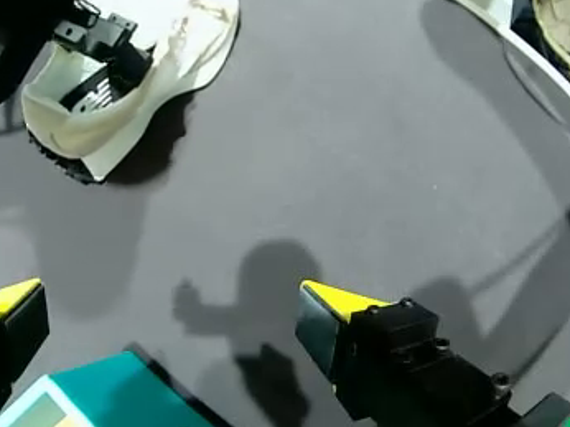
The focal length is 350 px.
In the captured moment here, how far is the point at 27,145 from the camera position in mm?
317

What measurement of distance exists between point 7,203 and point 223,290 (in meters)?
0.26

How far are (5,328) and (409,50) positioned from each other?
1.502 ft

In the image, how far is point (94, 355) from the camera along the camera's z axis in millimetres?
275

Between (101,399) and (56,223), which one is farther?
(56,223)

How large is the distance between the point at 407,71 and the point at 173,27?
0.891 feet

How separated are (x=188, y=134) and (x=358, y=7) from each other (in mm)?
284

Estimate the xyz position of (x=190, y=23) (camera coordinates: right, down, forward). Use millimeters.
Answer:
(-87, -188, 301)

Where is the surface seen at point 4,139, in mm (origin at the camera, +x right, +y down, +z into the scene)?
(-337, -83, 315)

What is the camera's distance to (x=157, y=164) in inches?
12.81

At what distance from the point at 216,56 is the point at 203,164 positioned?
0.12 m

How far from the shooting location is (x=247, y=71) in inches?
14.15

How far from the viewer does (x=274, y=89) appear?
356 mm

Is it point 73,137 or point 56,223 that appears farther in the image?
point 56,223

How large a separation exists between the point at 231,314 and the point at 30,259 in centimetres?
21.4

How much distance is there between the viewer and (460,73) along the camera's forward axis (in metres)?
0.39

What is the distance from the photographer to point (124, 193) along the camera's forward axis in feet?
1.03

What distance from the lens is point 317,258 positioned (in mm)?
317

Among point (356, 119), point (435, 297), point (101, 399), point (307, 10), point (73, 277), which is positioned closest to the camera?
point (101, 399)

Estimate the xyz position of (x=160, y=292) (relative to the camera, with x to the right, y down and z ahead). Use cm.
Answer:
(-10.8, 7.4, 29.7)

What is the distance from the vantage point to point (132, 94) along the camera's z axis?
0.906 ft

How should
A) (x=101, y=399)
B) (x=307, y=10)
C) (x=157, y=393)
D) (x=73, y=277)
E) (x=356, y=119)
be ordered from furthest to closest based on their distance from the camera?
(x=307, y=10), (x=356, y=119), (x=73, y=277), (x=157, y=393), (x=101, y=399)

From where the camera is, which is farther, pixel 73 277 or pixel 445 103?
pixel 445 103
